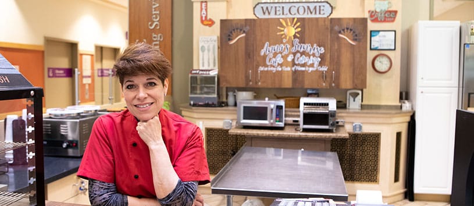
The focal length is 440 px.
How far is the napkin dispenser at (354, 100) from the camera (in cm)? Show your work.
Endpoints: (354, 89), (354, 109)
Real size ≈ 24.3 cm
Apparent size = 109 - 89 = 20 px
Distance = focal length × real size / apparent size = 440 × 24.3 / 20 = 534.6 cm
